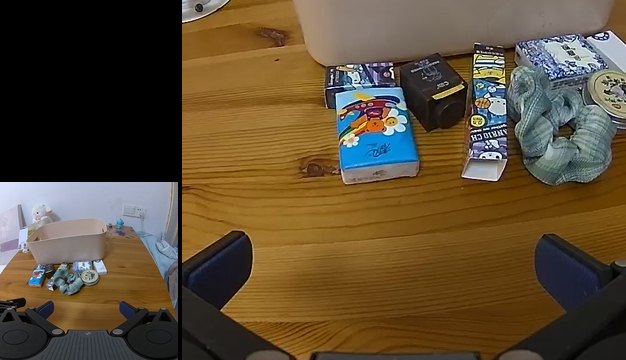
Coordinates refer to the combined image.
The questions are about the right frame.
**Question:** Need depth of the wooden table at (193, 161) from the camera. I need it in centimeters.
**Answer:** Roughly 28.6 cm.

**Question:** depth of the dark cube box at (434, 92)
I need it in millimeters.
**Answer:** Roughly 274 mm.

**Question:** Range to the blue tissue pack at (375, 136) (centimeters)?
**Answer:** Roughly 26.7 cm.

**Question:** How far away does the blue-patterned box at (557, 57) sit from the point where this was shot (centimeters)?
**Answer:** Roughly 30.7 cm.

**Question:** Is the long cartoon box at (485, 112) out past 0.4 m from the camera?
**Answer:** No.

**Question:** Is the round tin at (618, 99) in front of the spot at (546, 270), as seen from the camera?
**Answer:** No.

